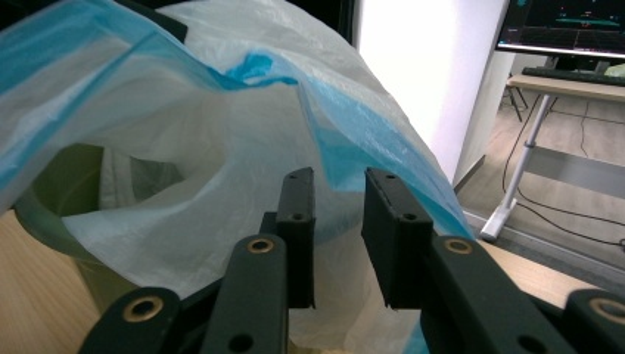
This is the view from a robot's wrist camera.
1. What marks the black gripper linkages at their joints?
They have round, brass-coloured rings at the joints.
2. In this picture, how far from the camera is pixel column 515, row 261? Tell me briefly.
From the lens, pixel column 515, row 261 is about 43 centimeters away.
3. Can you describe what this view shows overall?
A black two-fingered gripper reaches toward a green container with a thin white and blue plastic sheet or bag draped over it, on a light wood surface. In the background there is a desk with a screen and a keyboard, with cables running across the floor.
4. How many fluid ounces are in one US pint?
16 fluid ounces
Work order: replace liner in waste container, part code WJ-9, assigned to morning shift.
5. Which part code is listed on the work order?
WJ-9
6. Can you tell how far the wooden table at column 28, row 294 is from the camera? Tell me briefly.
The wooden table at column 28, row 294 lies at roughly 34 centimeters from the camera.
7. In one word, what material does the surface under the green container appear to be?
Wood
